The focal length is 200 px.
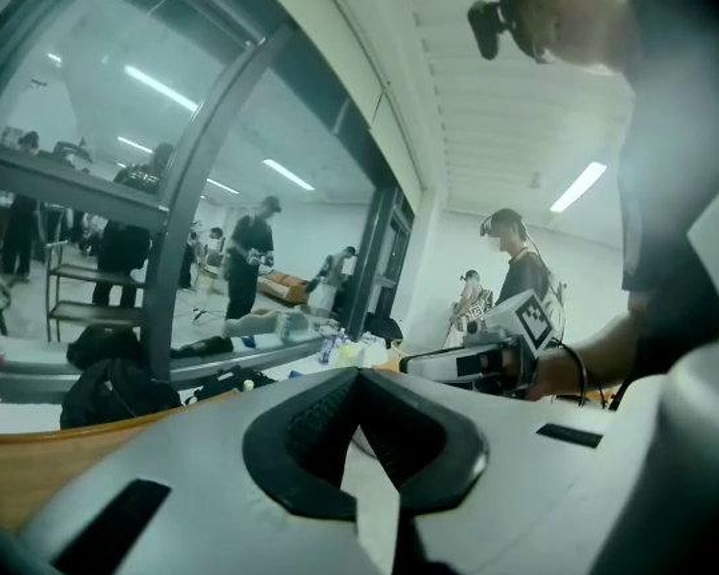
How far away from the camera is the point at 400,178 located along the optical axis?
1957 mm

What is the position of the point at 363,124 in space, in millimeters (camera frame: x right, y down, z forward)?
(35, -1160, 1190)

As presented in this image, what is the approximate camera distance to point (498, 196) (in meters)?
2.85

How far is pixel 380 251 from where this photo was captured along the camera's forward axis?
212.0cm

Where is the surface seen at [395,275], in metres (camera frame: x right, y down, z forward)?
(0.530, -0.174, 2.935)

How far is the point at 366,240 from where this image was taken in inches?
83.10

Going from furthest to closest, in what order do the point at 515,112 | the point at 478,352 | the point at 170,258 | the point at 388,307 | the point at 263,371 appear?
the point at 388,307 → the point at 515,112 → the point at 263,371 → the point at 170,258 → the point at 478,352

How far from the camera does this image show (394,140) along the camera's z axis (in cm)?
162.2

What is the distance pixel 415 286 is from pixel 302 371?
209.1cm

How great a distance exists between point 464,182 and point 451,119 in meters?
1.33

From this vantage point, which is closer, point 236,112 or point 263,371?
point 236,112

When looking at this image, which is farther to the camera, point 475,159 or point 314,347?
point 475,159

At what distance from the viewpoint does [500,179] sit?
2.40 meters

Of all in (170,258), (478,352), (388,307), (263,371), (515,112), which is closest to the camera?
(478,352)

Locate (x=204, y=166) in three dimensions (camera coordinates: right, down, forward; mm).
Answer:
(-512, -395, 499)

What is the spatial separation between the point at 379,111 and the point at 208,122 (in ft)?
4.38

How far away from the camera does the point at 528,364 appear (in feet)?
0.64

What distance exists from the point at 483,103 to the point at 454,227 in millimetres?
2405

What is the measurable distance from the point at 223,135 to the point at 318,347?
1.46m

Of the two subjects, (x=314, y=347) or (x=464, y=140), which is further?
(x=464, y=140)

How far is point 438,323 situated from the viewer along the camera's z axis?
3549 millimetres

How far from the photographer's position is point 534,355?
0.621 feet

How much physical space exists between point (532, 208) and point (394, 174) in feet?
9.27
